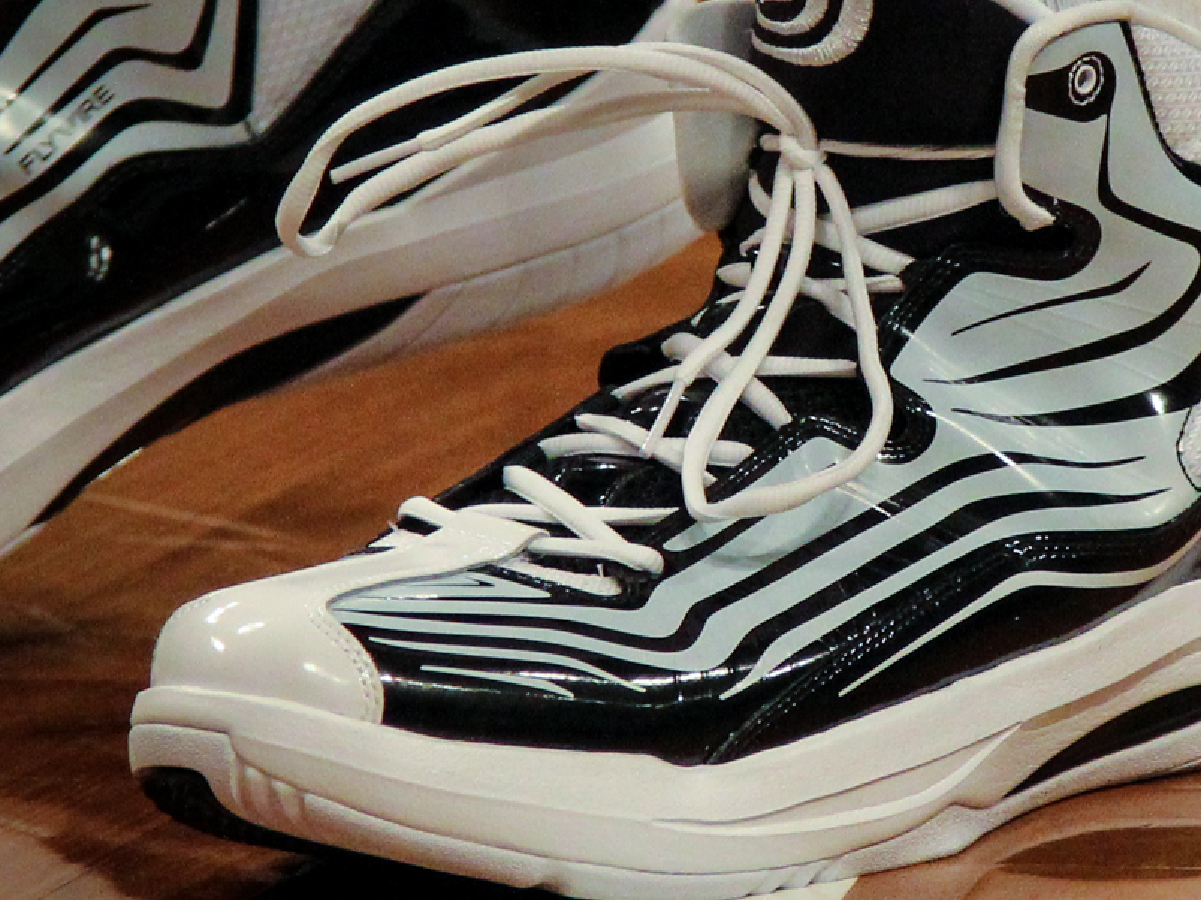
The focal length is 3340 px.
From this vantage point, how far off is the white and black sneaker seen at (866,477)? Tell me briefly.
The white and black sneaker seen at (866,477) lies at roughly 784mm from the camera.

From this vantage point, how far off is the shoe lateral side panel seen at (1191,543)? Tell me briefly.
The shoe lateral side panel seen at (1191,543) lies at roughly 809mm from the camera.

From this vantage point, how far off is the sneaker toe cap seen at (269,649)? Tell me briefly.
The sneaker toe cap seen at (269,649) lies at roughly 726mm from the camera.

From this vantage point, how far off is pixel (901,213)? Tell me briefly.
Pixel (901,213) lies at roughly 805mm from the camera.

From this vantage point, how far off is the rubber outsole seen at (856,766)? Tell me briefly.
The rubber outsole seen at (856,766) lies at roughly 766mm from the camera.

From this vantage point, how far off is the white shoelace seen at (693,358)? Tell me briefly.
The white shoelace seen at (693,358) lies at roughly 787mm from the camera.

